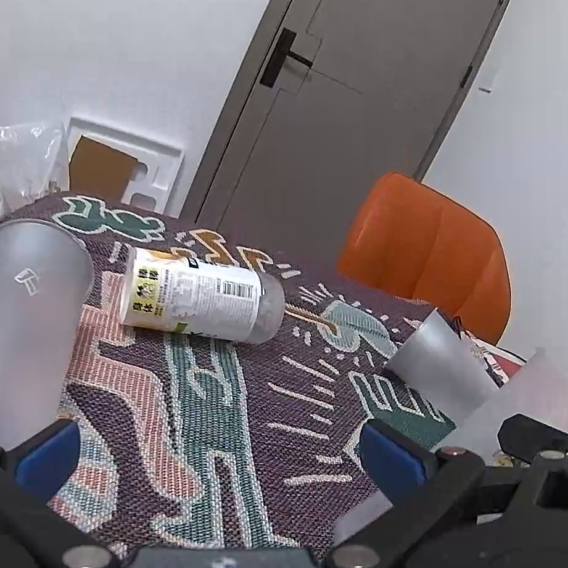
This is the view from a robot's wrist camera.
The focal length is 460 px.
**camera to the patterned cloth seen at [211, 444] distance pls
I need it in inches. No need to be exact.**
About 12 inches.

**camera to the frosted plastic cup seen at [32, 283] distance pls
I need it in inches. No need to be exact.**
About 10 inches.

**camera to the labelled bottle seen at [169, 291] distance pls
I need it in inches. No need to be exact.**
About 14 inches.

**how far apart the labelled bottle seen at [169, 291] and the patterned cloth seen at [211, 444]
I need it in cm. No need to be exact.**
12 centimetres

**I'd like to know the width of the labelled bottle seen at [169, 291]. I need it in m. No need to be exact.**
It's about 0.06 metres across.

